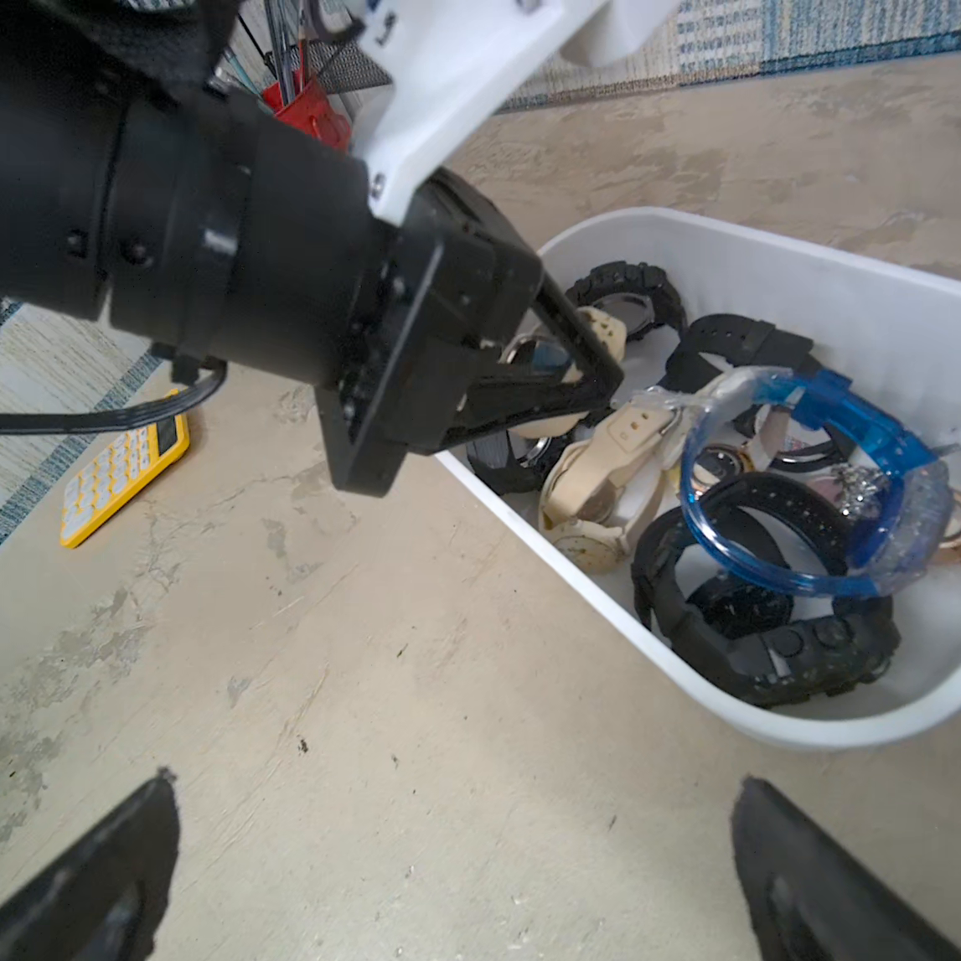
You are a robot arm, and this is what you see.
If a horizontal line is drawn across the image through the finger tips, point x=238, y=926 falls below it.
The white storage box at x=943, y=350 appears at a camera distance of 21.2 cm.
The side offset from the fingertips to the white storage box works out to 18.2 cm right.
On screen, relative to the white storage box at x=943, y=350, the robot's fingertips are lower.
